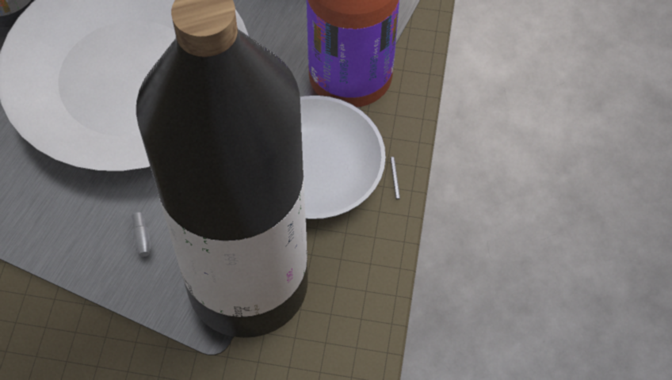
- Estimate the distance that separates the spot at (625, 222) and the bottle at (228, 169). Answer in cm.
= 113.5
- Out of the bottle at (228, 169) and the spot at (499, 107), which is closer in?
= bottle at (228, 169)
- Looking at this photo, what's the depth of the spot at (288, 136) (cm)?
= 55.5
